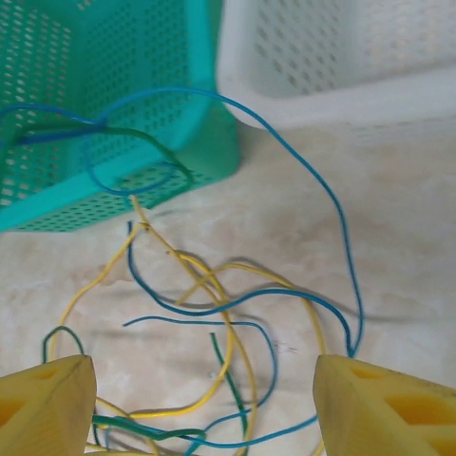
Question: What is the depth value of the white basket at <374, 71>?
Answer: ~24.0 cm

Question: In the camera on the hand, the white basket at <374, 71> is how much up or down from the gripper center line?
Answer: up: 6.2 cm

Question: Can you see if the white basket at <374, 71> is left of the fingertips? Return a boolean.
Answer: false

